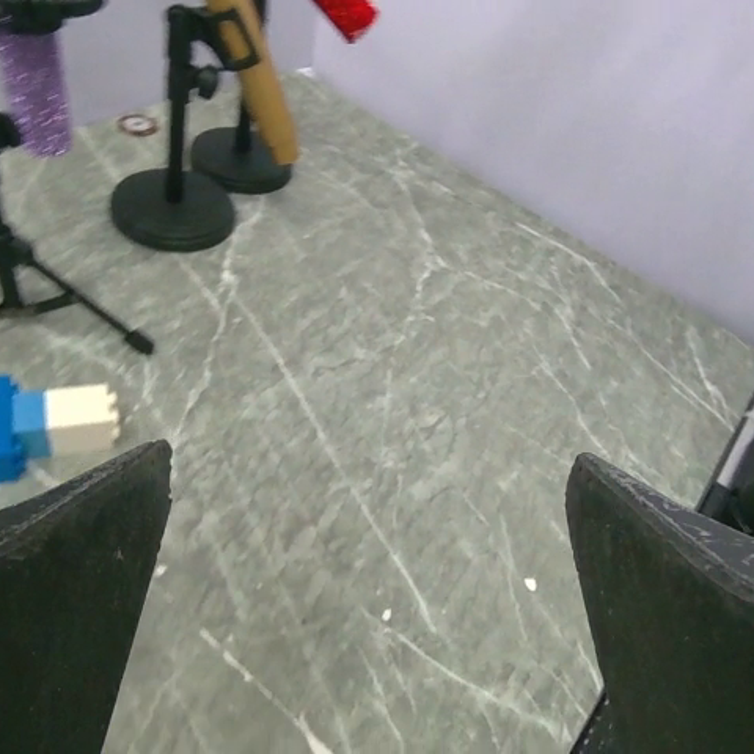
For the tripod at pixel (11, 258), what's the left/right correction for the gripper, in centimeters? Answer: 26.0 centimeters to the left.
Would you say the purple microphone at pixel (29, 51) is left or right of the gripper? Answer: Left.
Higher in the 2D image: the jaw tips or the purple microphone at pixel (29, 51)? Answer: The purple microphone at pixel (29, 51).
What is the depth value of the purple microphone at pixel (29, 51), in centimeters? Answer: Approximately 42.7 centimeters.
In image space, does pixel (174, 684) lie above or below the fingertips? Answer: Below.
